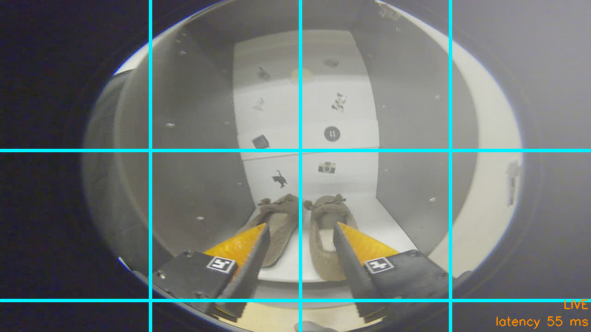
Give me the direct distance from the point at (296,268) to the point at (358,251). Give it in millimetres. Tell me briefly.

roughly 165 millimetres

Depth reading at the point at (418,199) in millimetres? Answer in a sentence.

I'd estimate 194 millimetres.

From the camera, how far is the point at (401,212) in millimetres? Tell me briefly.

Roughly 249 millimetres from the viewpoint.

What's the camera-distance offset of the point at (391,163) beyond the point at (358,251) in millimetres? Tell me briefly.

Close to 198 millimetres.

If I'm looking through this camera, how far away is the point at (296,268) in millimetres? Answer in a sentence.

It's about 197 millimetres away.

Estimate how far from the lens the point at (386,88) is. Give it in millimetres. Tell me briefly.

About 228 millimetres.

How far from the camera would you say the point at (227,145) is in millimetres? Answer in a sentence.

That's 297 millimetres.

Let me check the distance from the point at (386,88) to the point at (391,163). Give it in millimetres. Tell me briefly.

~187 millimetres

